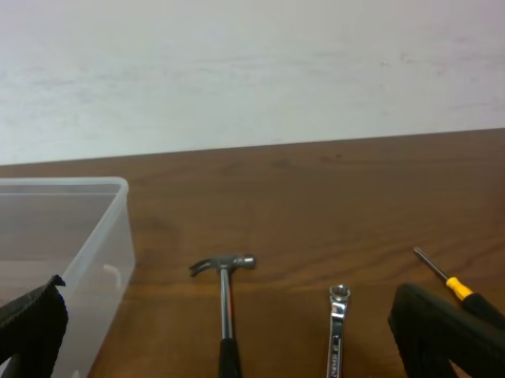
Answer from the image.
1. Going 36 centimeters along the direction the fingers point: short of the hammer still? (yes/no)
No.
